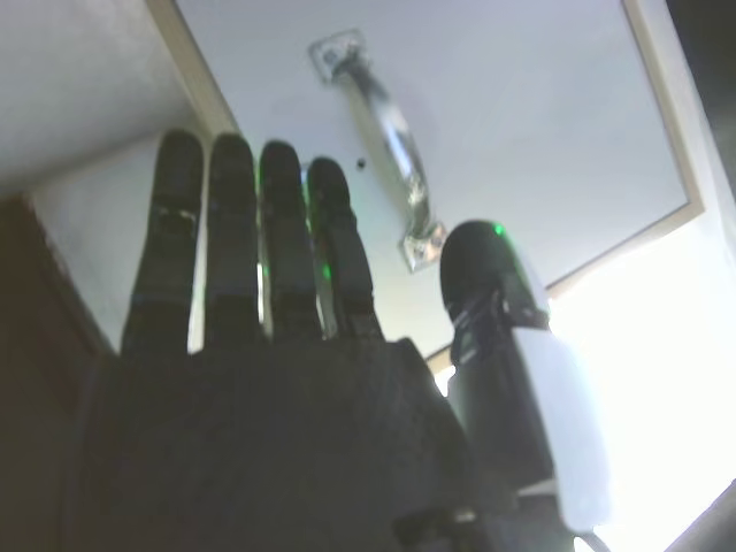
the surface at (x=579, y=51) distance from viewpoint (cm): 24
the surface at (x=645, y=160) depth (cm): 25
distance camera to the surface at (x=569, y=152) (cm): 24
lens-to-surface at (x=564, y=239) distance (cm): 25
